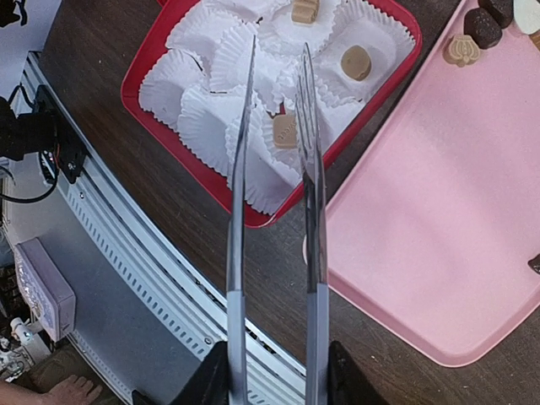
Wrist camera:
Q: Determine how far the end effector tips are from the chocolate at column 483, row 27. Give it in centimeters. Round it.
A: About 24 cm.
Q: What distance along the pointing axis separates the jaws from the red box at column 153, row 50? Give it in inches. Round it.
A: About 7 in.
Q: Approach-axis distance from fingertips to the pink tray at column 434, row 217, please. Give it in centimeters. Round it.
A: About 12 cm.
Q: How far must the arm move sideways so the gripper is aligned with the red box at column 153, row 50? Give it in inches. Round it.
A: 4 in to the left.
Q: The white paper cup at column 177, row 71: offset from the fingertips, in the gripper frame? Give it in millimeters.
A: 94 mm to the left, 102 mm up, 210 mm forward.
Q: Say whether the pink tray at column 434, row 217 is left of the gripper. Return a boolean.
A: False
